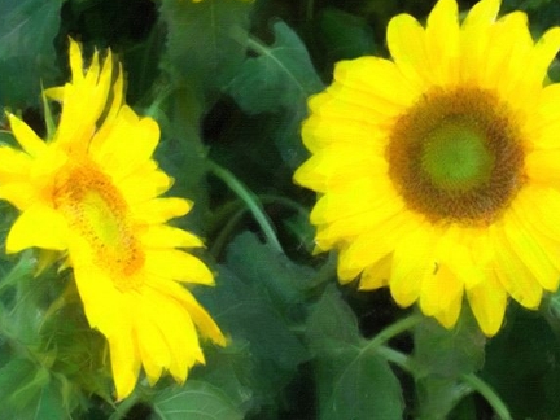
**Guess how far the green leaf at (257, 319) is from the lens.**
Around 27.6 inches.

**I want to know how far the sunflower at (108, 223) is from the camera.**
Around 23.9 inches.

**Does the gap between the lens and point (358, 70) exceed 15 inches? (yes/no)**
Yes.

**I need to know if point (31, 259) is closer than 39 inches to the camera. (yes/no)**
Yes.

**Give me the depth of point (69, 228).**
Around 23.2 inches.

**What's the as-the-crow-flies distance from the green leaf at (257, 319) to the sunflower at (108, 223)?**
Around 4.7 inches.

